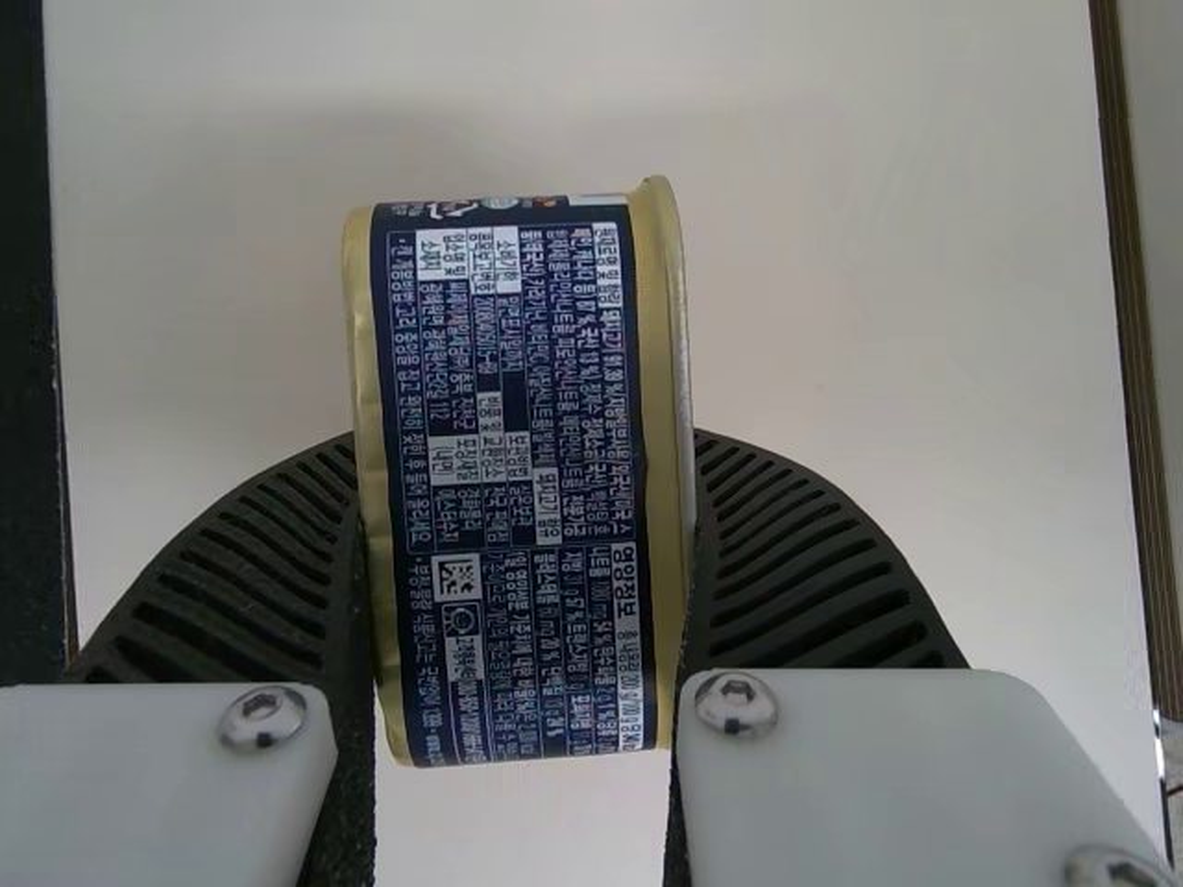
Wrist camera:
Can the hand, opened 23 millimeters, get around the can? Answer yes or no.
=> no
